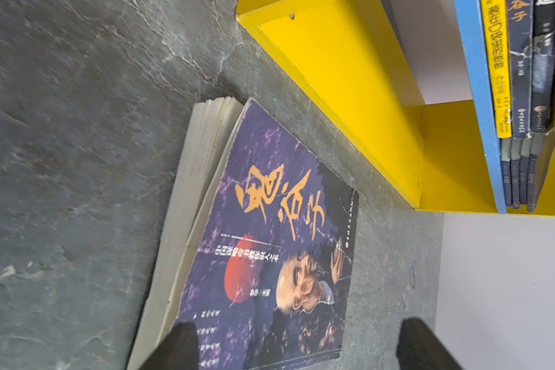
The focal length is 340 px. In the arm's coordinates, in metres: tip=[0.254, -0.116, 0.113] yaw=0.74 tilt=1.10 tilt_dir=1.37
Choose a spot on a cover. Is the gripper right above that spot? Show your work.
Cover: at (265, 292)
Spot straight below the gripper: (91, 285)
Offset right in the image ≈ 0.105 m
Offset up in the image ≈ -0.027 m
Image right, in the arm's axes = (cos(yaw), sin(yaw)) = (cos(0.74), sin(0.74)) = (0.738, 0.674)
Image up, in the arm's axes = (-sin(yaw), cos(yaw)) = (-0.674, 0.738)
Move = offset right × image right + offset up × image up = 0.105 × (0.738, 0.674) + (-0.027) × (-0.674, 0.738) = (0.096, 0.051) m
Target = tip + move = (0.254, -0.116) + (0.096, 0.051) = (0.350, -0.065) m
Length of the move = √(0.096² + 0.051²) = 0.109 m
Lined up (within 0.02 m)? 0.109 ≥ 0.02, so no
